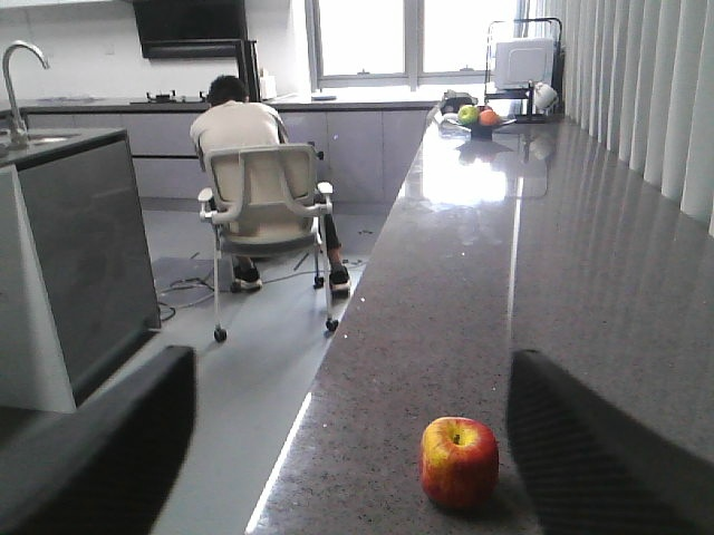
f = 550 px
(1) Does a 0.099 m opening suffice to grasp the apple at 457,461 across its width? Write 1 for yes and 0 for no.
Solution: 1
(2) need distance the dish rack at 523,61 to the apple at 457,461
[m]
Solution: That's roughly 2.92 m.
(3) Which is nearest the camera out of the dish rack at 523,61 and the wheeled chair at 266,213?
Solution: The wheeled chair, by the look of it.
(4) Which sits closer to the camera, the fruit bowl at 479,117 or the apple at 457,461, in this frame?
Solution: It's the apple.
(5) how far is the fruit bowl at 479,117 from the dark kitchen island at 78,256 in real life
[m]
Solution: Approximately 1.64 m.
